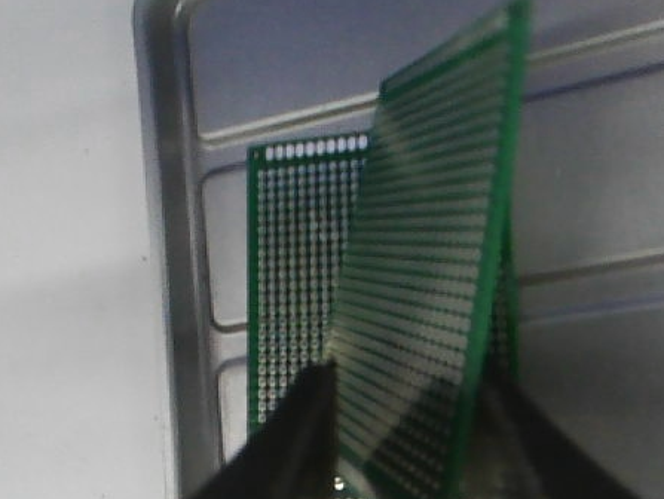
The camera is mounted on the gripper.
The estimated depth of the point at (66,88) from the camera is 201 mm.
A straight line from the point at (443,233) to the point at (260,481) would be 50 mm long.
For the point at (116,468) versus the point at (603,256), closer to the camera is the point at (603,256).
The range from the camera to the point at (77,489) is 185 mm.
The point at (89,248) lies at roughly 193 mm from the camera.
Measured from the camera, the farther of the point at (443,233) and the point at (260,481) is the point at (443,233).
